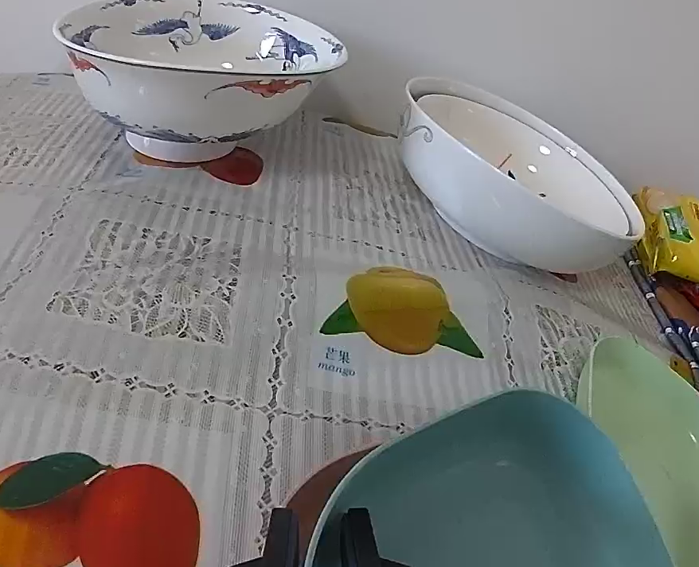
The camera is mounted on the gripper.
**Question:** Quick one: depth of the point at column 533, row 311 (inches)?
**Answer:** The camera's distance to the point at column 533, row 311 comes out to 11.1 inches.

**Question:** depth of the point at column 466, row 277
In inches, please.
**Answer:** The image puts the point at column 466, row 277 at a depth of 11.2 inches.

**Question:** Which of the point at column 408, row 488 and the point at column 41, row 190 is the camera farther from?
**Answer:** Between the point at column 408, row 488 and the point at column 41, row 190, the more distant from the lens is the point at column 41, row 190.

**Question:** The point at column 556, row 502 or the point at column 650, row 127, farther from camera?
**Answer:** Measured from the camera, the farther of the point at column 556, row 502 and the point at column 650, row 127 is the point at column 650, row 127.

